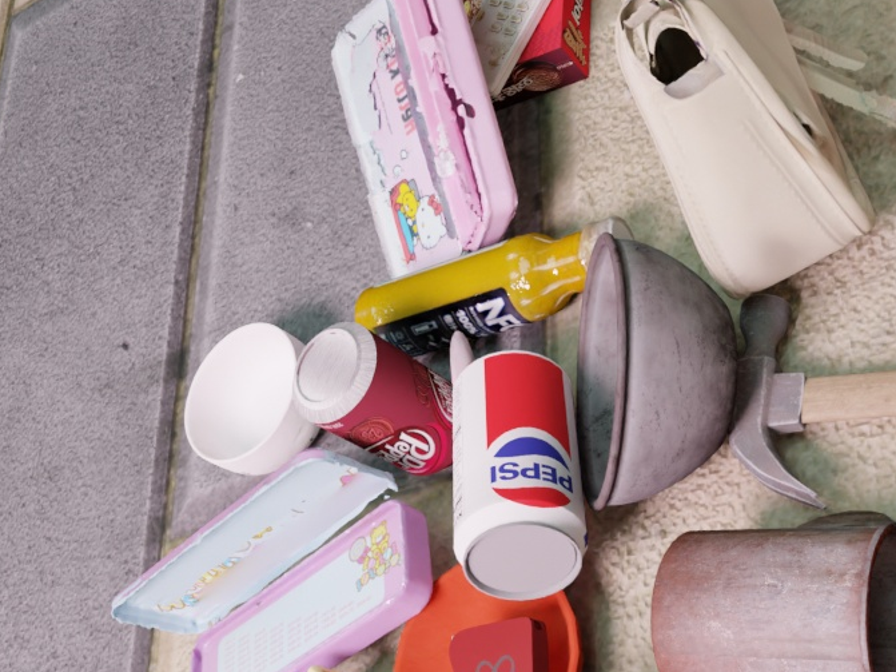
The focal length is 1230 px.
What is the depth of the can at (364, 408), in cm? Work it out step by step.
Edge pixels: (299, 359), (452, 449)
Actual size ≈ 10.8 cm
Size in the image = √((452 - 299)² + (449 - 359)²) = 178 px
Depth = focal length · actual size / size in the image = 1230 · 10.8 / 178 = 74.6 cm
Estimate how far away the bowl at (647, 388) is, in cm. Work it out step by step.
Edge pixels: (630, 239), (621, 506)
Actual size ≈ 14.1 cm
Size in the image = √((630 - 621)² + (506 - 239)²) = 267 px
Depth = focal length · actual size / size in the image = 1230 · 14.1 / 267 = 65.0 cm
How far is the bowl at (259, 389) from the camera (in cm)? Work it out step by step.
Edge pixels: (253, 322), (253, 476)
Actual size ≈ 10.6 cm
Size in the image = 476 - 322 = 154 px
Depth = focal length · actual size / size in the image = 1230 · 10.6 / 154 = 84.7 cm
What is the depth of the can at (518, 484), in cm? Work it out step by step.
Edge pixels: (517, 351), (520, 601)
Actual size ≈ 13.7 cm
Size in the image = √((520 - 517)² + (601 - 351)²) = 250 px
Depth = focal length · actual size / size in the image = 1230 · 13.7 / 250 = 67.4 cm
